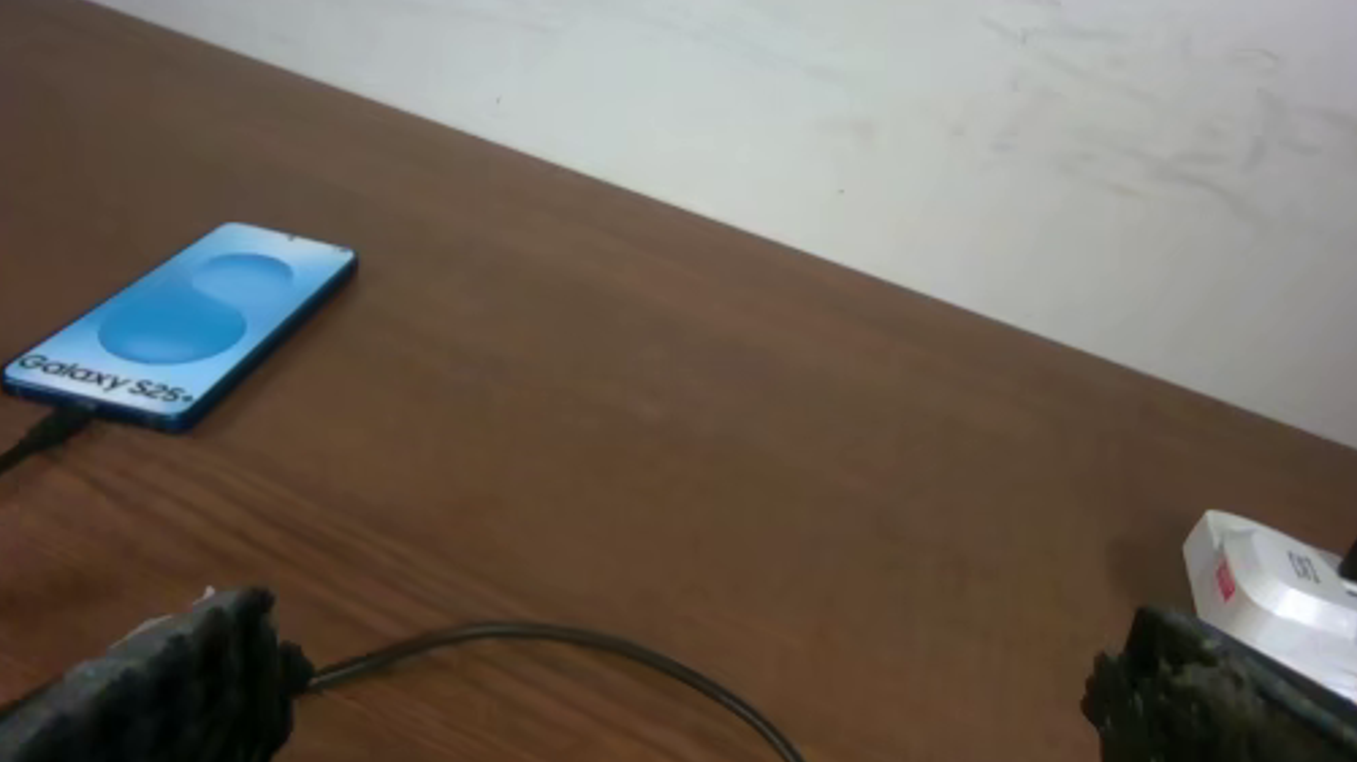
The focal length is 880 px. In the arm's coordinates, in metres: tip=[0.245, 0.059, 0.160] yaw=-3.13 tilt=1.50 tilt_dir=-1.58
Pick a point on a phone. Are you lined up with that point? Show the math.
Phone: pixel (150, 359)
Where the gripper would land if lowered straight down: below the picture
Gap right in the picture ≈ -0.199 m
Gap up in the picture ≈ 0.240 m
Picture right, in the arm's axes = (cos(yaw), sin(yaw)) = (cos(-3.13), sin(-3.13)) = (-1.000, -0.012)
Picture up, in the arm's axes = (-sin(yaw), cos(yaw)) = (0.012, -1.000)
Move = gap right × picture right + gap up × picture up = -0.199 × (-1.000, -0.012) + 0.240 × (0.012, -1.000) = (0.202, -0.238) m
New position = tip + move = (0.245, 0.059) + (0.202, -0.238) = (0.447, -0.179) m
Distance to move = √(0.202² + (-0.238)²) = 0.312 m
Lined up (within 0.02 m)? 0.312 ≥ 0.02, so no
